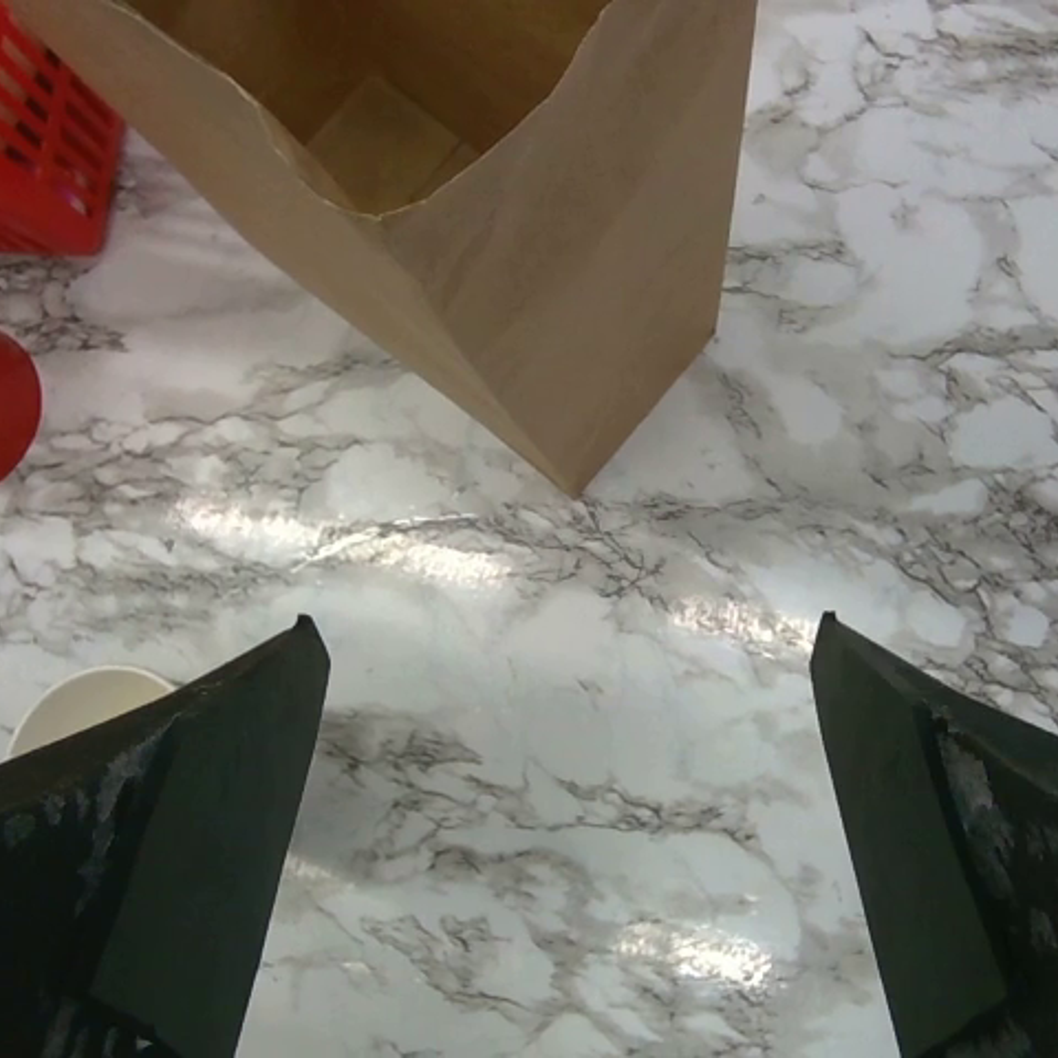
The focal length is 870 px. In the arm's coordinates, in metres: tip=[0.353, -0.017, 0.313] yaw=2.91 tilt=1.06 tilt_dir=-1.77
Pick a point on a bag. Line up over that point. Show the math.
Bag: at (494, 177)
Going straight down, the gripper lands at: (629, 679)
Gap right in the picture ≈ -0.015 m
Gap up in the picture ≈ 0.092 m
Picture right, in the arm's axes = (cos(yaw), sin(yaw)) = (cos(2.91), sin(2.91)) = (-0.973, 0.230)
Picture up, in the arm's axes = (-sin(yaw), cos(yaw)) = (-0.230, -0.973)
Move = gap right × picture right + gap up × picture up = -0.015 × (-0.973, 0.230) + 0.092 × (-0.230, -0.973) = (-0.007, -0.093) m
Target = tip + move = (0.353, -0.017) + (-0.007, -0.093) = (0.346, -0.110) m
Distance to move = √((-0.007)² + (-0.093)²) = 0.093 m
Lined up to begin with (within 0.02 m)? 0.093 ≥ 0.02, so no
